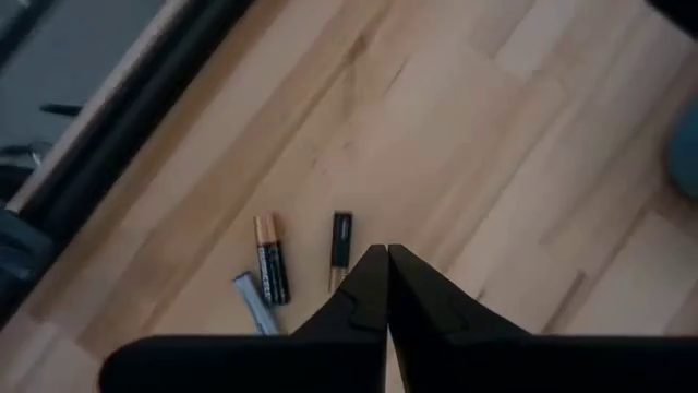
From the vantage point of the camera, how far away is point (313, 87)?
0.653 feet

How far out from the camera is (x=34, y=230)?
0.171 meters

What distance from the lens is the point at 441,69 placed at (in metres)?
0.199

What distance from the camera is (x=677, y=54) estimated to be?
0.652 ft

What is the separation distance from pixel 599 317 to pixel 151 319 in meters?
0.245

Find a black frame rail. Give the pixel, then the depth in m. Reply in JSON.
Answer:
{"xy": [130, 130], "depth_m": 0.185}

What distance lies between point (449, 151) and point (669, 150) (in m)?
0.121

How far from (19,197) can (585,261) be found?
301 millimetres

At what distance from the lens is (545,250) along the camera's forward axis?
193 millimetres

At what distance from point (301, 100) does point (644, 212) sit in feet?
0.658

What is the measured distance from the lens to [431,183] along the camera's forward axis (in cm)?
19.6

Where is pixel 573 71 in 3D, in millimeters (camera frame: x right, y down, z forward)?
(126, -73, 199)

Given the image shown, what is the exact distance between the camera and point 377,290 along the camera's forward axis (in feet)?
0.241

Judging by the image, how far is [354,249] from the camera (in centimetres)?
19.4

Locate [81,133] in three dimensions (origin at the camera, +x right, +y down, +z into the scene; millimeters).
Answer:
(-140, -34, 181)
